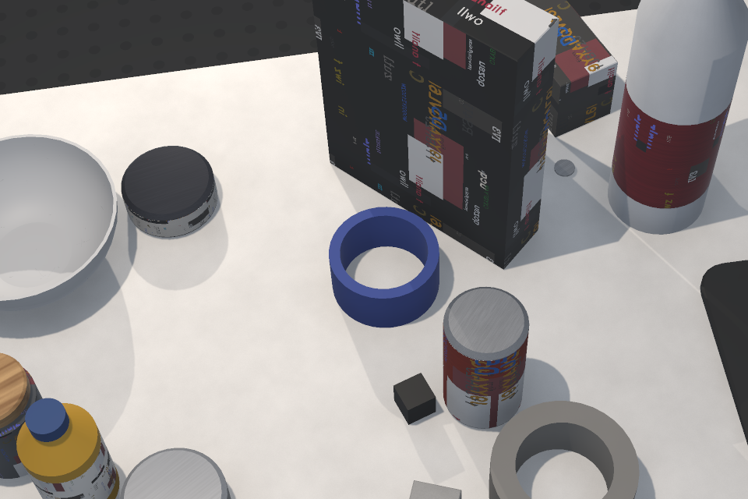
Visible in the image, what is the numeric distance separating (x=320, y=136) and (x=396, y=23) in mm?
273

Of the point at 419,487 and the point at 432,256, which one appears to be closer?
the point at 419,487

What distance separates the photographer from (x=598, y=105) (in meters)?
1.308

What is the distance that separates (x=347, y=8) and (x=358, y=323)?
27.6cm

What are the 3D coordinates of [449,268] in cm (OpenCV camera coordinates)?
(6.8, 1.7, 123.8)

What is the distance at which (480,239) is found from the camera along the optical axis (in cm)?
122.4

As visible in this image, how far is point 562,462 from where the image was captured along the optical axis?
1.128 meters

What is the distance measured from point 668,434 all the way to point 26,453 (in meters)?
0.512

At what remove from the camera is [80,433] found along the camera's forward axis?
1.048 metres

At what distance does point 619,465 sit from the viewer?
1.072m

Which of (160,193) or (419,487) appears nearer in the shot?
(419,487)

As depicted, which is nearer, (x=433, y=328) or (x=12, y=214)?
(x=433, y=328)

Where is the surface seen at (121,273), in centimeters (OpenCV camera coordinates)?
(-22.7, 2.1, 125.0)

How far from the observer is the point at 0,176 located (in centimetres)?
127.5

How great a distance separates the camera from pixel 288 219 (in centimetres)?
127.5

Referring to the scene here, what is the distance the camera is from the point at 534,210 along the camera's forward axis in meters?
1.220

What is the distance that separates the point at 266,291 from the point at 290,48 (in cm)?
121.9
